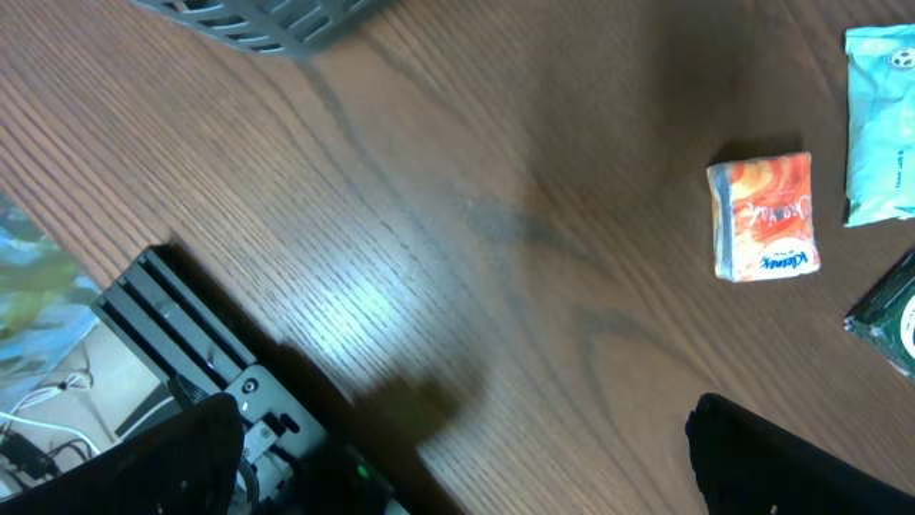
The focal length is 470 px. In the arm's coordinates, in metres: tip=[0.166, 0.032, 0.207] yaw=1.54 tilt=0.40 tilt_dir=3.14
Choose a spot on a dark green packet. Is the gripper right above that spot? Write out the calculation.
Dark green packet: at (881, 315)
Spot straight below the gripper: (464, 291)
Offset right in the picture ≈ 0.261 m
Offset up in the picture ≈ -0.010 m
Picture right, in the arm's axes = (cos(yaw), sin(yaw)) = (cos(1.54), sin(1.54)) = (0.031, 1.000)
Picture up, in the arm's axes = (-sin(yaw), cos(yaw)) = (-1.000, 0.031)
Move = offset right × picture right + offset up × picture up = 0.261 × (0.031, 1.000) + (-0.010) × (-1.000, 0.031) = (0.018, 0.261) m
Target = tip + move = (0.166, 0.032) + (0.018, 0.261) = (0.184, 0.293) m
Distance to move = √(0.018² + 0.261²) = 0.262 m
Lined up (within 0.02 m)? 0.262 ≥ 0.02, so no
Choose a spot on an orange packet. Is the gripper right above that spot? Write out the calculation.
Orange packet: at (761, 186)
Spot straight below the gripper: (464, 291)
Offset right in the picture ≈ 0.174 m
Offset up in the picture ≈ 0.068 m
Picture right, in the arm's axes = (cos(yaw), sin(yaw)) = (cos(1.54), sin(1.54)) = (0.031, 1.000)
Picture up, in the arm's axes = (-sin(yaw), cos(yaw)) = (-1.000, 0.031)
Move = offset right × picture right + offset up × picture up = 0.174 × (0.031, 1.000) + 0.068 × (-1.000, 0.031) = (-0.063, 0.176) m
Target = tip + move = (0.166, 0.032) + (-0.063, 0.176) = (0.103, 0.208) m
Distance to move = √((-0.063)² + 0.176²) = 0.187 m
Lined up (within 0.02 m)? 0.187 ≥ 0.02, so no
